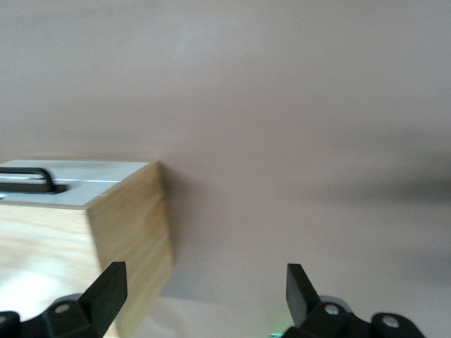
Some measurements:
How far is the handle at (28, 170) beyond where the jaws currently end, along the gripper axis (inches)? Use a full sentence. Only counting the approach direction, the handle at (28, 170) is forward of the fingertip plane by 9.8 inches.
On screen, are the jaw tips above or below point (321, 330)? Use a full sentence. The jaw tips appear above point (321, 330) in the image.
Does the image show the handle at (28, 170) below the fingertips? No.
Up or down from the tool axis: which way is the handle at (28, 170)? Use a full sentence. To aim directly at the handle at (28, 170), the end effector must shift, in its own frame, up.
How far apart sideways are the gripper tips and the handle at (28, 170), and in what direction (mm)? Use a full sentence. Compared with the fingertips, the handle at (28, 170) sits off to the side by 284 millimetres to the left.
